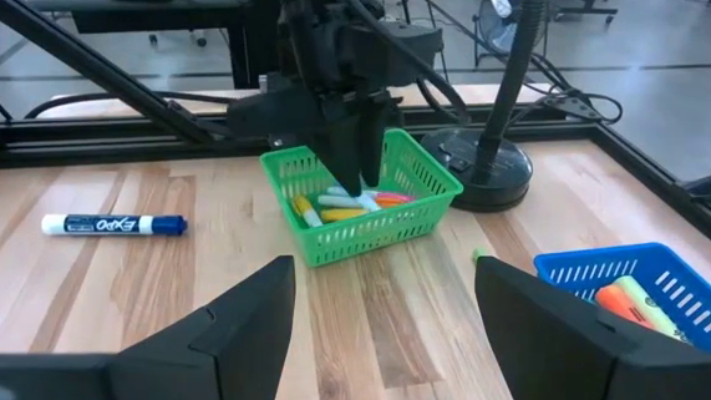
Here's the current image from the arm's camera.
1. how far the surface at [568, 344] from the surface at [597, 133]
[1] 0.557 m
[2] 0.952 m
1
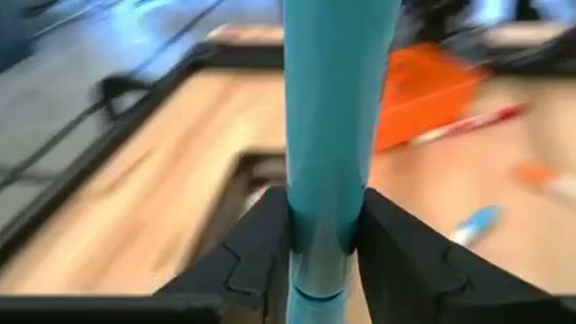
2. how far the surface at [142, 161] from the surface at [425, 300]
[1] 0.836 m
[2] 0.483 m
2
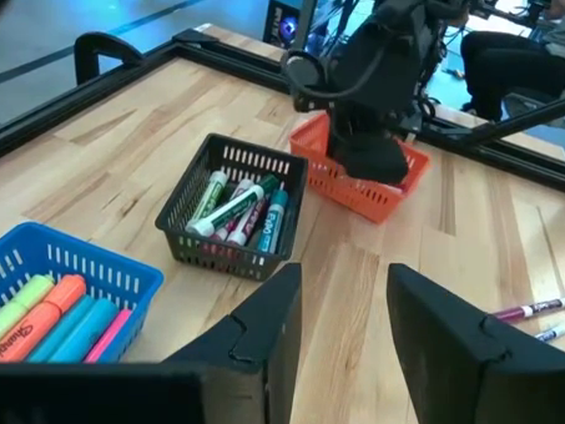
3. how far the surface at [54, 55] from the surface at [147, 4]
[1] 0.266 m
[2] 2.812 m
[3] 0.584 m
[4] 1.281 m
4
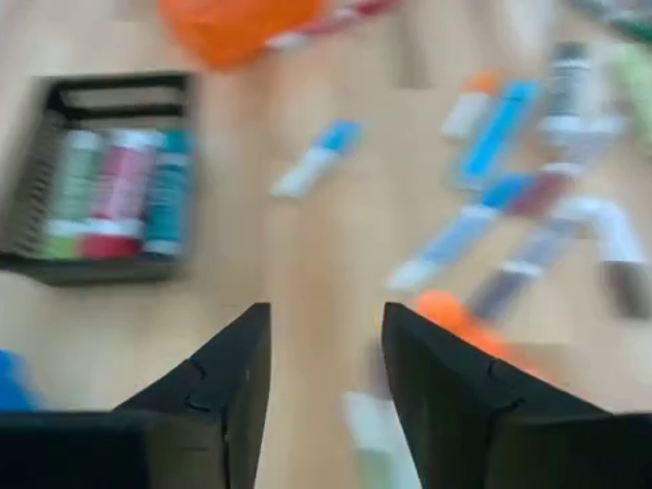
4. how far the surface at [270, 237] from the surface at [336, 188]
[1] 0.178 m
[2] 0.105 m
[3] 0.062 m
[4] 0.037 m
3
